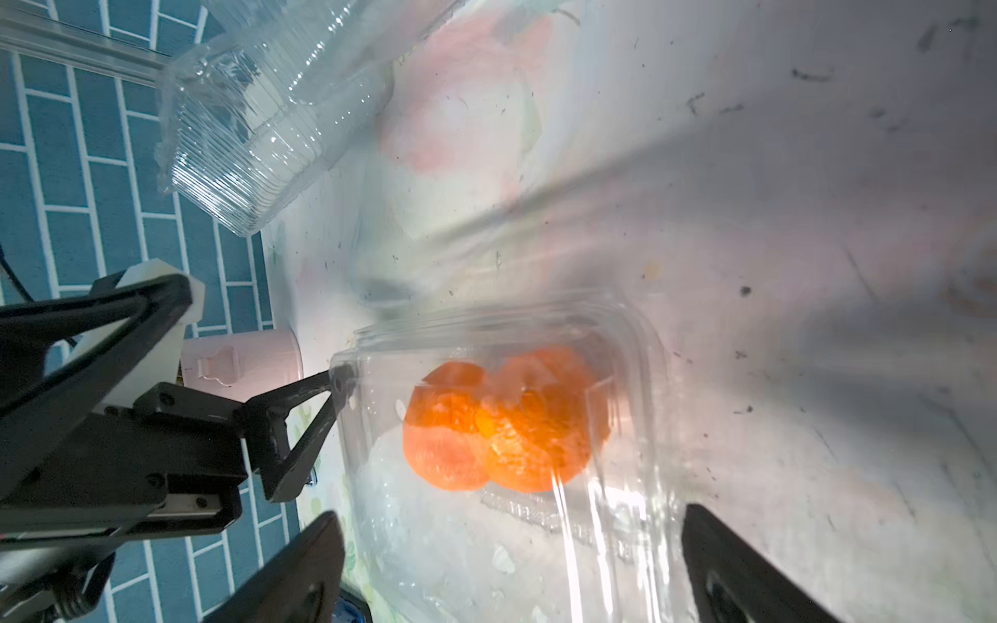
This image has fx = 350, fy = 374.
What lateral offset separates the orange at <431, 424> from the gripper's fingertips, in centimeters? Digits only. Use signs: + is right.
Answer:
-3.4
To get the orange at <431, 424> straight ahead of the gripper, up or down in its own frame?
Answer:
down
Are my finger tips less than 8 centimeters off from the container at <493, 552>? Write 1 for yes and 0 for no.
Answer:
0
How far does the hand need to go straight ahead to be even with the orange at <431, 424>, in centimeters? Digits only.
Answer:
6.5
